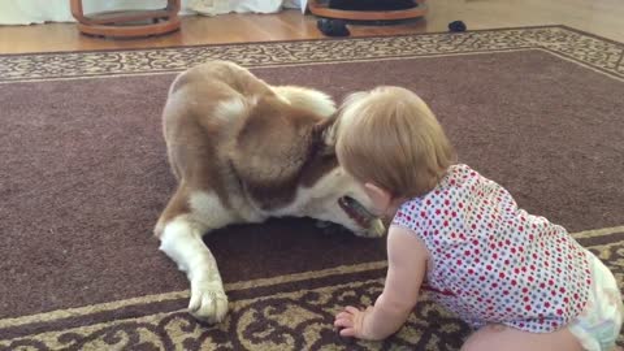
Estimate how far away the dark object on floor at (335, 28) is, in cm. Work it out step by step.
Endpoints: (317, 27), (349, 30)
Actual span ≈ 18.4 cm
Span in the image = √((349 − 317)² + (30 − 27)²) = 32 px
Focal length ≈ 590 px
Depth = focal length × actual span / span in the image = 590 × 18.4 / 32 = 339.2 cm
